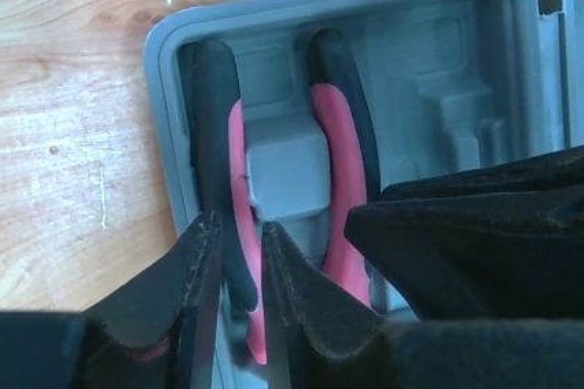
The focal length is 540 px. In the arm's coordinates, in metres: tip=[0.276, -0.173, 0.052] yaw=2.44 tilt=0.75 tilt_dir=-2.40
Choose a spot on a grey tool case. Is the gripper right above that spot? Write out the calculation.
Grey tool case: at (488, 68)
Where the gripper would land: (236, 222)
Gap right in the image ~ 0.086 m
Gap up in the image ~ 0.048 m
Image right, in the arm's axes = (cos(yaw), sin(yaw)) = (cos(2.44), sin(2.44)) = (-0.764, 0.645)
Image up, in the arm's axes = (-sin(yaw), cos(yaw)) = (-0.645, -0.764)
Move = gap right * image right + gap up * image up = 0.086 * (-0.764, 0.645) + 0.048 * (-0.645, -0.764) = (-0.097, 0.019) m
Goal = tip + move = (0.276, -0.173) + (-0.097, 0.019) = (0.179, -0.154) m
Length of the move = sqrt((-0.097)**2 + 0.019**2) = 0.099 m
Lined up (within 0.02 m)? 0.099 >= 0.02, so no
